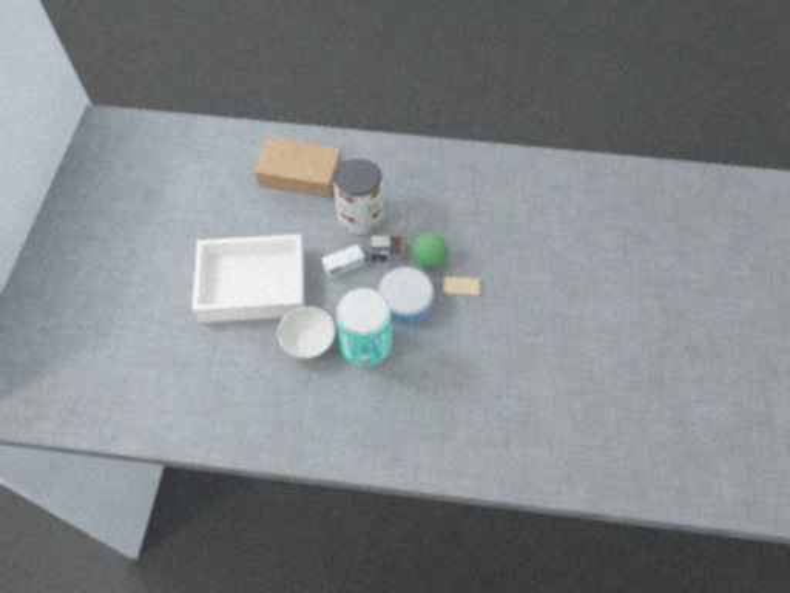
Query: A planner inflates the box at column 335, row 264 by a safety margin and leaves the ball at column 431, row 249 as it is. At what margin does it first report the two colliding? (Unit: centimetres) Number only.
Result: 7.7
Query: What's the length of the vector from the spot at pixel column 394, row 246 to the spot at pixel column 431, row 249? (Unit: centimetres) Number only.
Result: 7.0
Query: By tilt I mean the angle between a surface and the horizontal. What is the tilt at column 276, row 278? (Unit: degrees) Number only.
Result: 0
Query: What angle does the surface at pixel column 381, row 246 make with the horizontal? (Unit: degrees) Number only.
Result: 2
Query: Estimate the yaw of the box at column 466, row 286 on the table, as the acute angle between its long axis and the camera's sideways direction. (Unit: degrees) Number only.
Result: 4
